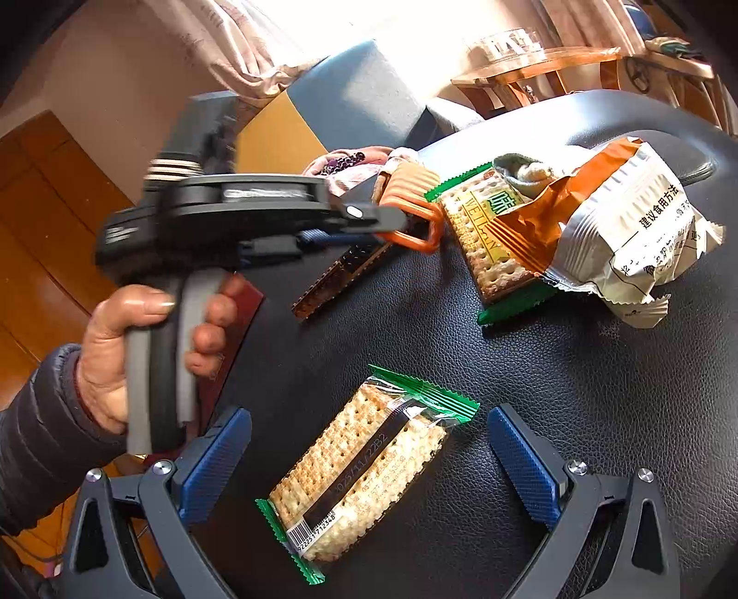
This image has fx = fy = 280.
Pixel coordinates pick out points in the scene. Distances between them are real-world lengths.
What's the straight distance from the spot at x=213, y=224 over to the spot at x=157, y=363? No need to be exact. About 8 centimeters.
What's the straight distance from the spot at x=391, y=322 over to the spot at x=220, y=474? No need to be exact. About 14 centimeters.
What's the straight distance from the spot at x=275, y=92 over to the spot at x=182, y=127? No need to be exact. About 109 centimeters.
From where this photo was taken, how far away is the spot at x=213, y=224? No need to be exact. About 10 centimeters.
